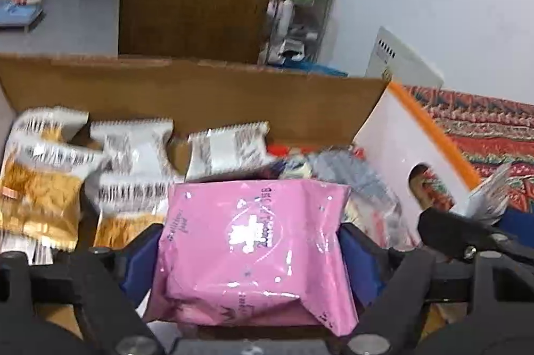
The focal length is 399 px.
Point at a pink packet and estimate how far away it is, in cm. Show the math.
Position in the image: (255, 248)
Opposite edges: (158, 246), (342, 258)
Size in pixels = sqrt((342 - 158)^2 + (258 - 246)^2) = 184 px
True size: about 6.3 cm
Distance from the camera = focal length * true size / size in pixels = 399 * 6.3 / 184 = 13.7 cm
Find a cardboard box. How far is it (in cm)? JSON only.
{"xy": [178, 86], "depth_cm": 28.9}
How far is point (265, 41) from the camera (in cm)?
201.3
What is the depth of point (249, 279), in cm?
12.1
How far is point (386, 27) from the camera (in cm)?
131.8
